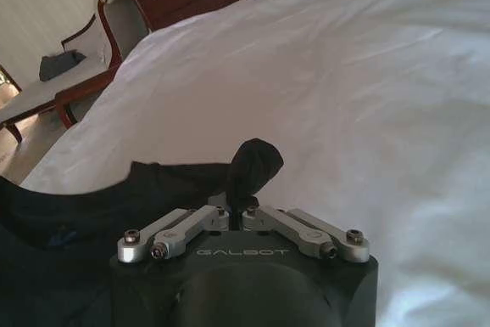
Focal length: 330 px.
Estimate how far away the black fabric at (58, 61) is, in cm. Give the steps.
True span ≈ 45.0 cm
Edge pixels: (39, 71), (78, 52)
Span in the image = √((78 − 39)² + (71 − 52)²) = 43 px
Distance from the camera = focal length × true span / span in the image = 330 × 45.0 / 43 = 345.3 cm
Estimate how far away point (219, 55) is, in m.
0.797
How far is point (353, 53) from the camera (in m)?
0.512
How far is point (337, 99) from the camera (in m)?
0.444
